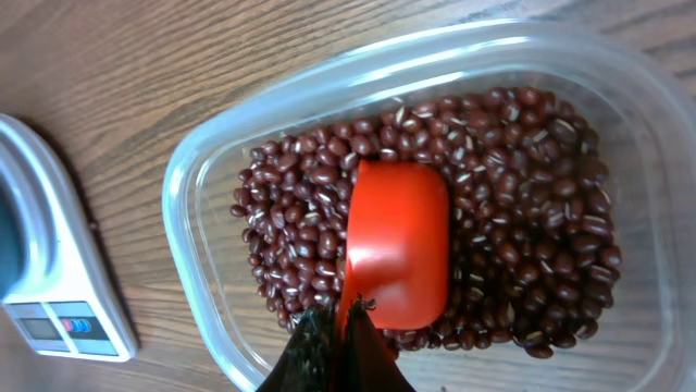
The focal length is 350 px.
> What depth would a depth sensor at the camera report for the spot at pixel 617,296?
0.143 m
> distance camera the spot at pixel 141,323
0.290 m
> depth from camera for the spot at pixel 593,27
0.125 m
> Which would the camera see as farther away: the spot at pixel 407,237 or the spot at pixel 206,325?
the spot at pixel 206,325
> From where this photo was taken, how far away is the spot at pixel 249,85?
0.190 m
> In this picture, how far from the camera is the spot at pixel 141,340?
0.296 m
